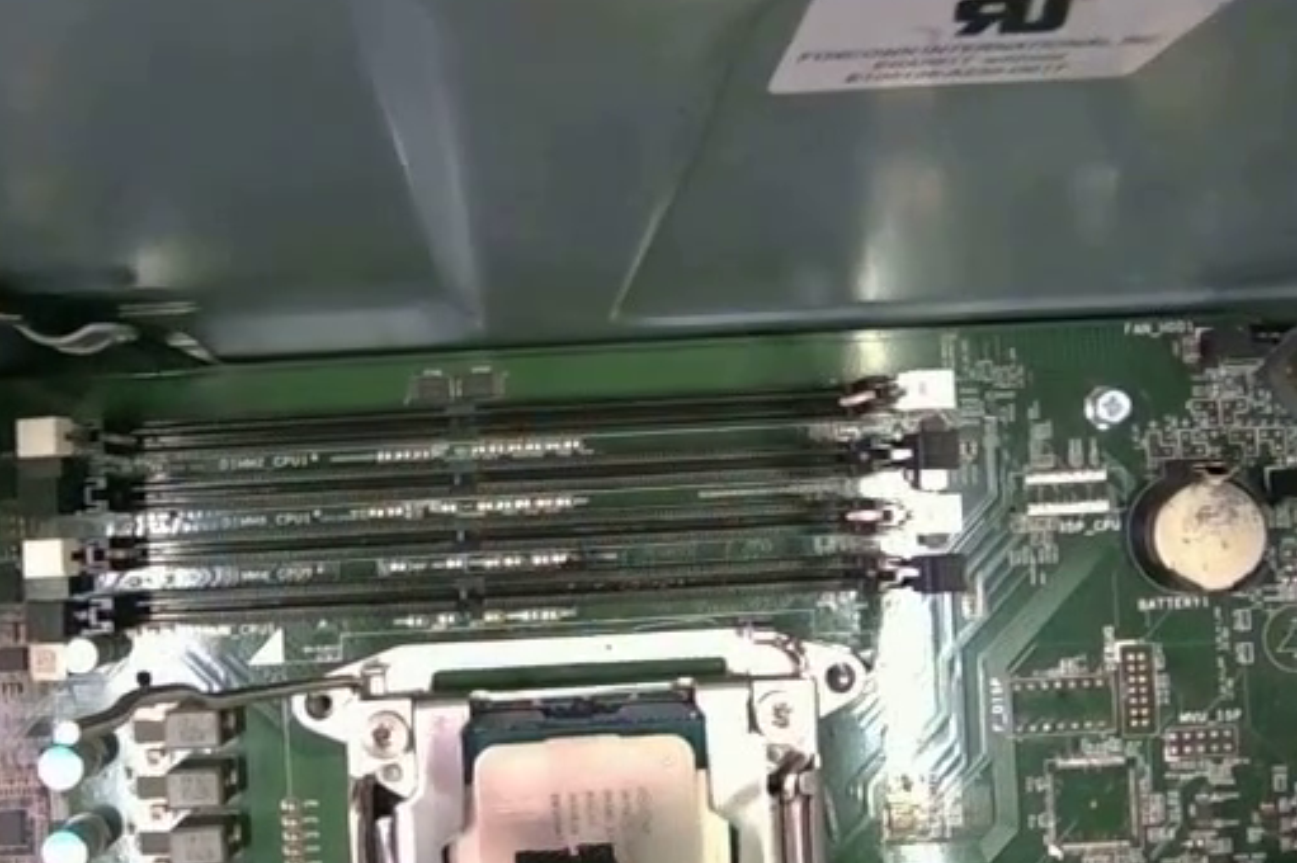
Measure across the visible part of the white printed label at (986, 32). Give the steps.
Physical span ≈ 3.0 cm
Edges: (790, 42), (1199, 23)
Span in pixels = √((1199 - 790)² + (42 - 23)²) = 409 px
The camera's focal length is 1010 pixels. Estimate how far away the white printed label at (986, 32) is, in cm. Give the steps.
Distance from the camera = focal length · physical span / span in pixels = 1010 · 3.0 / 409 = 7.4 cm
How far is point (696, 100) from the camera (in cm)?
8.5
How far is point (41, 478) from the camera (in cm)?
16.7
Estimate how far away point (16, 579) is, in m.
0.183
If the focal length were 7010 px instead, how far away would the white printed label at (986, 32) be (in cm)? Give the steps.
Distance from the camera = focal length · physical span / span in pixels = 7010 · 3.0 / 409 = 51.4 cm
